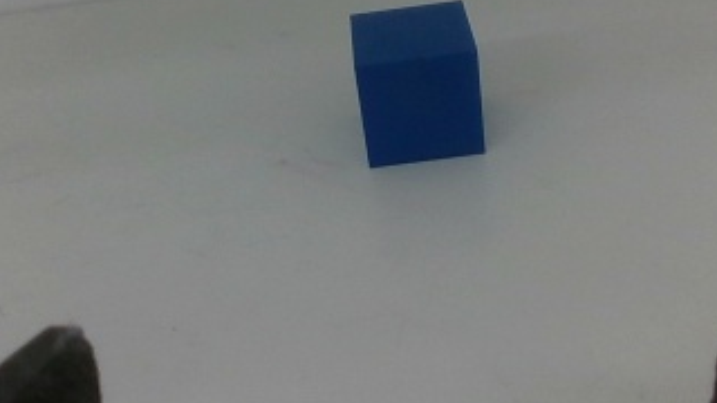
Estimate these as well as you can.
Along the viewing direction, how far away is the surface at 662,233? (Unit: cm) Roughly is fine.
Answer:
Approximately 38 cm
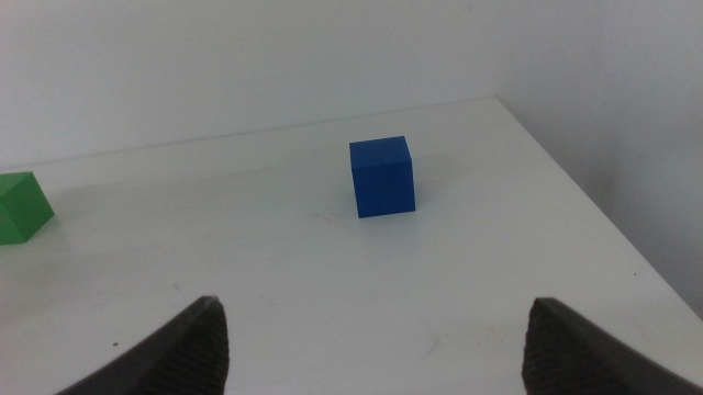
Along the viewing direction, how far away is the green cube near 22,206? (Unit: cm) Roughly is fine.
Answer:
Approximately 47 cm
